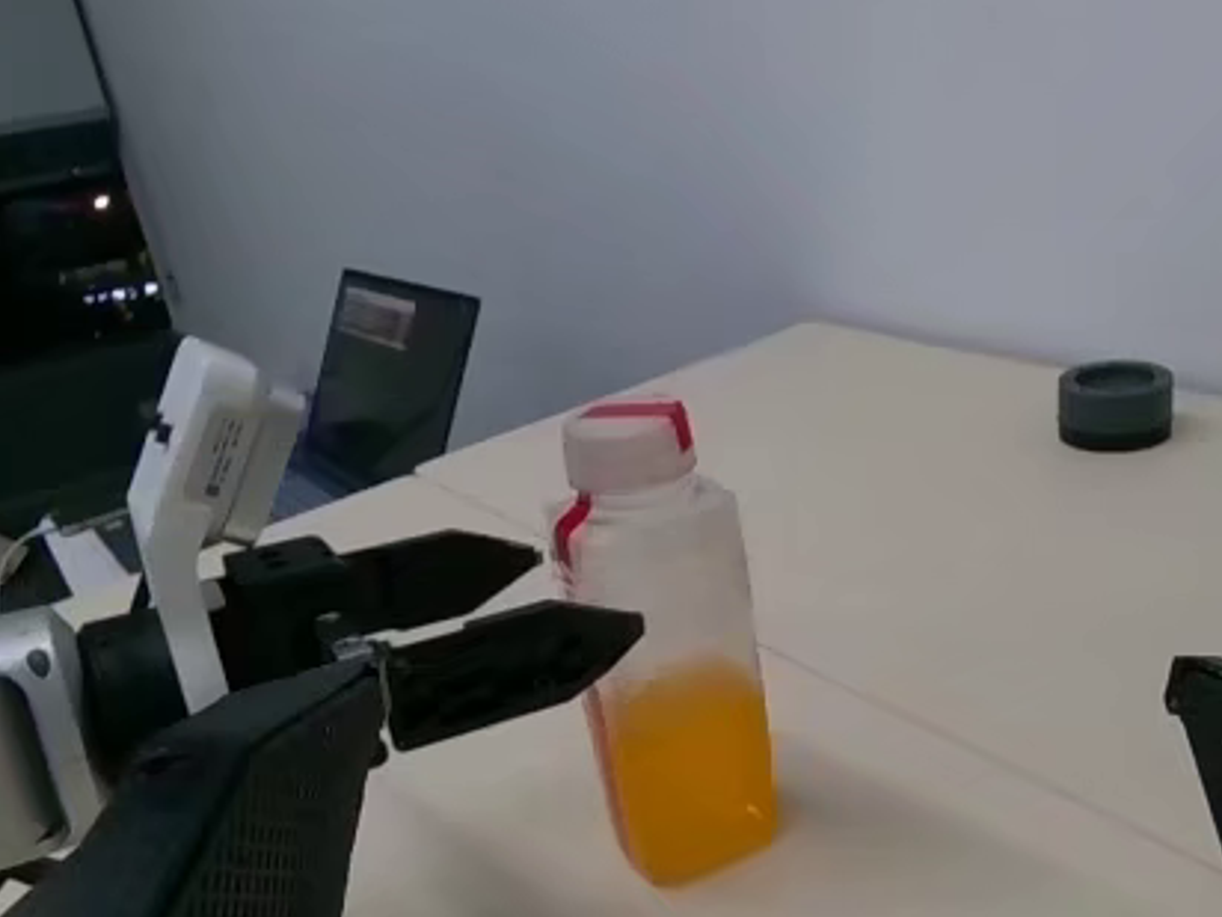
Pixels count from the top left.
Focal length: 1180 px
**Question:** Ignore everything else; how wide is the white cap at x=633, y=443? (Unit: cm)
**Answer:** 2.5 centimeters

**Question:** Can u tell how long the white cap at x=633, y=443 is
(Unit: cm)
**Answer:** 3.7 centimeters

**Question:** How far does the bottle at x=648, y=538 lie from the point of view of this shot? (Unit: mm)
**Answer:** 337 millimeters

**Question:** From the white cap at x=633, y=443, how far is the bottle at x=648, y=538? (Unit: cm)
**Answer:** 2.7 centimeters

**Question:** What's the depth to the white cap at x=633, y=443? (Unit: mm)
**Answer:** 333 millimeters

